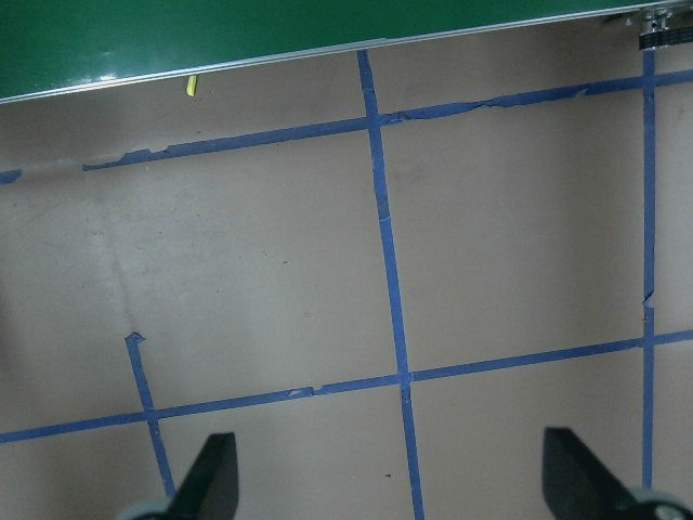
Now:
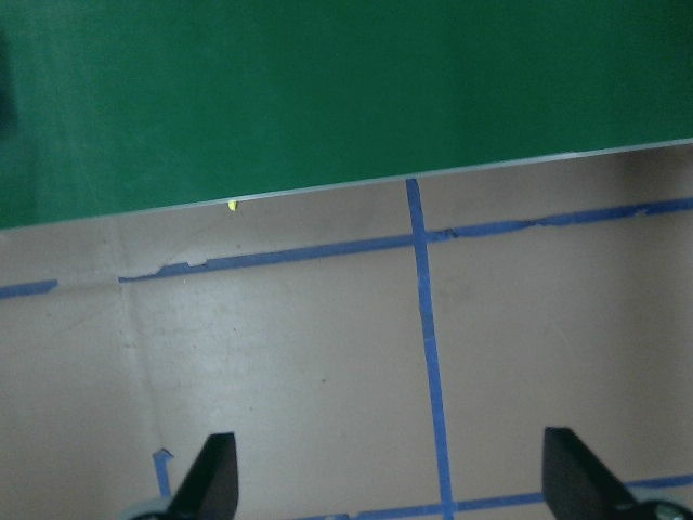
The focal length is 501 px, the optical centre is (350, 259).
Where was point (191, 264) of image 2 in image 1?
[152, 151]
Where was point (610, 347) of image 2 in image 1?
[551, 224]
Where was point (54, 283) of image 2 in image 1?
[18, 173]
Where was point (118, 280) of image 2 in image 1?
[82, 168]
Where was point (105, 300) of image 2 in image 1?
[70, 188]
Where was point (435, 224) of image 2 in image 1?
[388, 107]
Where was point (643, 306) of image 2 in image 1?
[582, 184]
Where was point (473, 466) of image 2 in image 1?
[427, 339]
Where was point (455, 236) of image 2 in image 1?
[407, 118]
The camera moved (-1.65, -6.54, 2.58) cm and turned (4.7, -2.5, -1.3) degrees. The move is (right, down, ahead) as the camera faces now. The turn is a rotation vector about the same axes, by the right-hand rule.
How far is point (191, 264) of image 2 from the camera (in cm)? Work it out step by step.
In image 1: (152, 151)
Lens distortion: small
Without the rotation = (152, 151) rotated by (-4.7, 2.5, 1.3) degrees = (181, 191)
Shift in y = 191 - 264 = -73 px
Pixels from centre = 191 - 259 = -68 px
Depth = (focal length * move down - pixels from centre * move ahead) / shift = (501 * (-6.54) - (-68) * 2.58) / (-73) = (-3276.54 - (-175.44)) / (-73) = -3101.1 / (-73) = 42.5 cm
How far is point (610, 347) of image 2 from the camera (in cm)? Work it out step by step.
In image 1: (551, 224)
Lens distortion: small
Without the rotation = (551, 224) rotated by (-4.7, 2.5, 1.3) degrees = (577, 270)
Shift in y = 270 - 347 = -77 px
Pixels from centre = 270 - 259 = 11 px
Depth = (focal length * move down - pixels from centre * move ahead) / shift = (501 * (-6.54) - 11 * 2.58) / (-77) = (-3276.54 - 28.38) / (-77) = -3304.92 / (-77) = 42.9 cm
